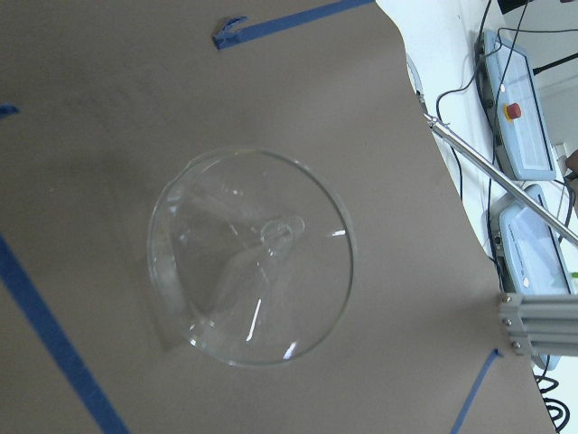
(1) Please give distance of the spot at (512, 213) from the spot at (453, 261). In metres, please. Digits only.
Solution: 0.376
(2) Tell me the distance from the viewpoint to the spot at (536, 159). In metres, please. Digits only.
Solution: 0.854
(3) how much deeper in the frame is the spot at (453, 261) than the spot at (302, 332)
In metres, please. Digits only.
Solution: 0.146
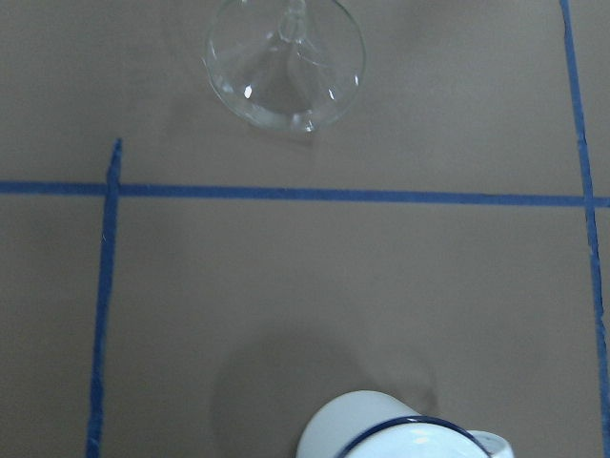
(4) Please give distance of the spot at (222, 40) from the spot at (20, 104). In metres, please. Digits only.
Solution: 0.158
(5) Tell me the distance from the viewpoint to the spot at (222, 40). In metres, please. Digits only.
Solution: 0.350
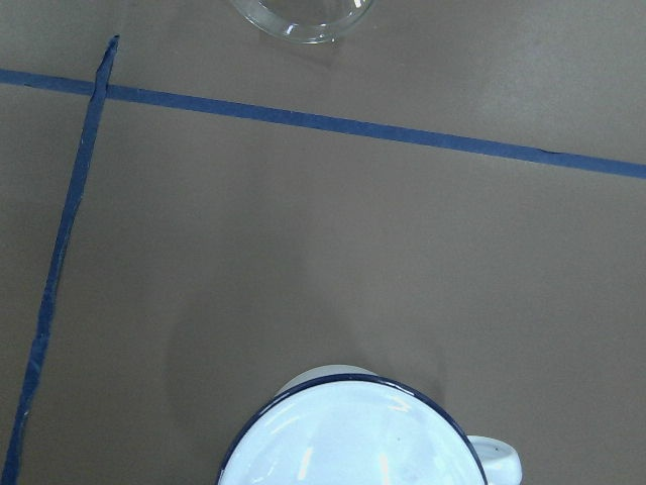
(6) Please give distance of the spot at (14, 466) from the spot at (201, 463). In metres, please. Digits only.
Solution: 0.111
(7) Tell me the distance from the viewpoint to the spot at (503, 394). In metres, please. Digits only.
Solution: 0.292
